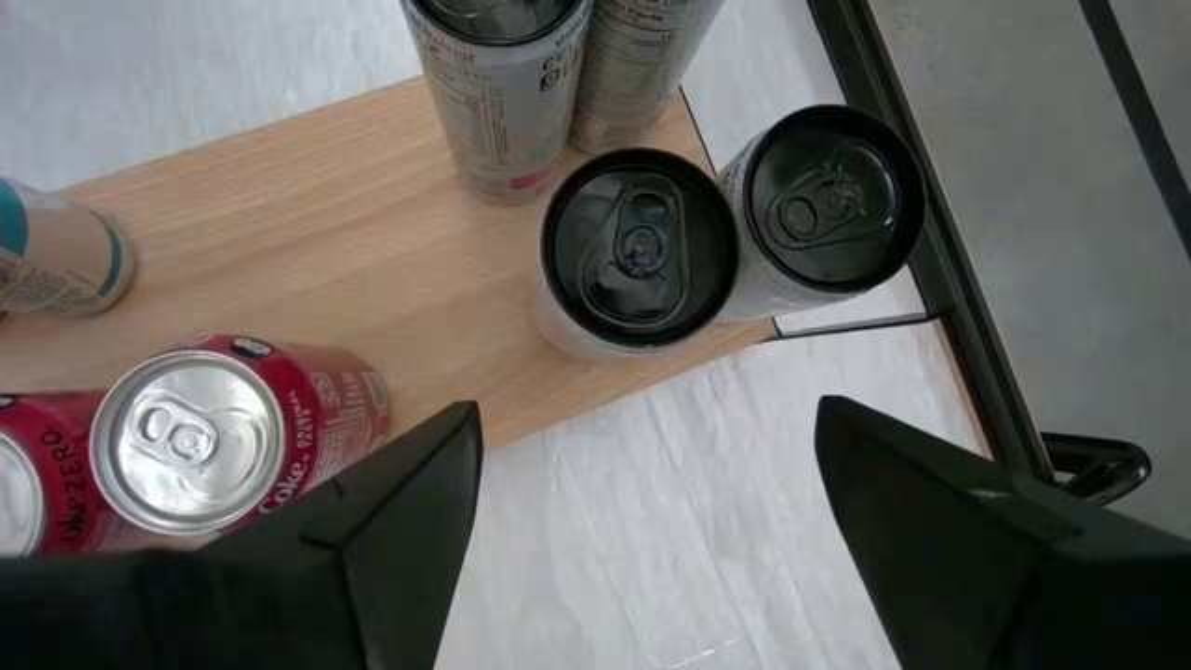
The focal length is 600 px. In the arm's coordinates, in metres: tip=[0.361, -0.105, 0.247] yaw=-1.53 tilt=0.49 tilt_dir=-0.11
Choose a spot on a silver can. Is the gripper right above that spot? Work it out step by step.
Silver can: pixel (67, 263)
Going straight down, the gripper lands at: (577, 420)
Offset right in the picture ~ -0.216 m
Offset up in the picture ~ 0.065 m
Picture right, in the arm's axes = (cos(yaw), sin(yaw)) = (cos(-1.53), sin(-1.53)) = (0.041, -0.999)
Picture up, in the arm's axes = (-sin(yaw), cos(yaw)) = (0.999, 0.041)
Move = offset right * picture right + offset up * picture up = -0.216 * (0.041, -0.999) + 0.065 * (0.999, 0.041) = (0.056, 0.218) m
Target = tip + move = (0.361, -0.105) + (0.056, 0.218) = (0.417, 0.113) m
Distance to move = sqrt(0.056**2 + 0.218**2) = 0.225 m
Lined up (within 0.02 m)? 0.225 >= 0.02, so no
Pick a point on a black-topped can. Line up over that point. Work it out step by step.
Black-topped can: pixel (639, 254)
Going straight down, the gripper lands at: (577, 420)
Offset right in the picture ~ 0.006 m
Offset up in the picture ~ 0.046 m
Picture right, in the arm's axes = (cos(yaw), sin(yaw)) = (cos(-1.53), sin(-1.53)) = (0.041, -0.999)
Picture up, in the arm's axes = (-sin(yaw), cos(yaw)) = (0.999, 0.041)
Move = offset right * picture right + offset up * picture up = 0.006 * (0.041, -0.999) + 0.046 * (0.999, 0.041) = (0.046, -0.004) m
Target = tip + move = (0.361, -0.105) + (0.046, -0.004) = (0.407, -0.109) m
Distance to move = sqrt(0.046**2 + (-0.004)**2) = 0.046 m
Lined up before moving (within 0.02 m)? 0.046 >= 0.02, so no
